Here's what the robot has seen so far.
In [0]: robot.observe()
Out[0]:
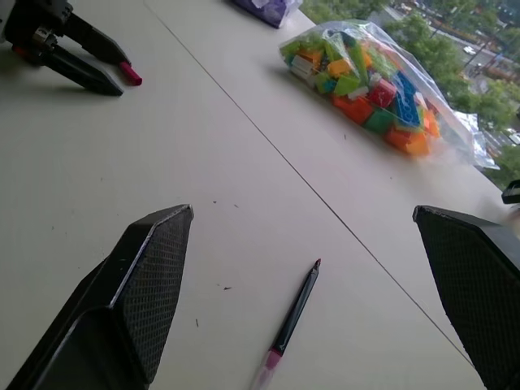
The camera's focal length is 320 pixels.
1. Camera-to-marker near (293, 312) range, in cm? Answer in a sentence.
The camera sees the marker near (293, 312) at a depth of 25.5 centimeters.
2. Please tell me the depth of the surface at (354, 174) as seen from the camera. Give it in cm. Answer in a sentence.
The distance from the camera to the surface at (354, 174) is 41.7 centimeters.
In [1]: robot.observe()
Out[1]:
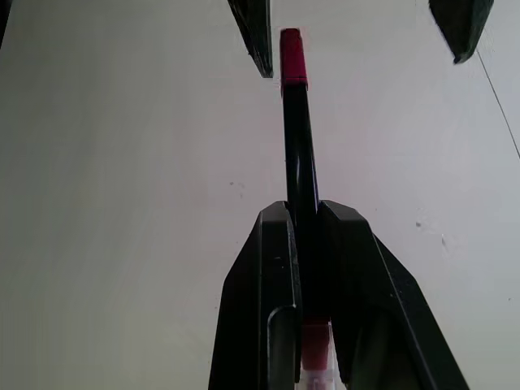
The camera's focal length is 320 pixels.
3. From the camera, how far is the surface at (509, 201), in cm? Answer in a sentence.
The surface at (509, 201) has a depth from the camera of 23.8 centimeters.
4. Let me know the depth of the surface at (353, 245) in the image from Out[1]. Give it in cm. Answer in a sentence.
Relative to the camera, the surface at (353, 245) in the image from Out[1] sits at a depth of 6.8 centimeters.
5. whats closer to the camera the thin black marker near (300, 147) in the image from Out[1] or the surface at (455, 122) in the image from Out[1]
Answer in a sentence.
Between the thin black marker near (300, 147) in the image from Out[1] and the surface at (455, 122) in the image from Out[1], the one more in the foreground is the thin black marker near (300, 147) in the image from Out[1].
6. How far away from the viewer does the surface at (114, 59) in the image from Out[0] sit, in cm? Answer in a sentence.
From where the picture was taken, the surface at (114, 59) in the image from Out[0] is about 35.7 centimeters away.
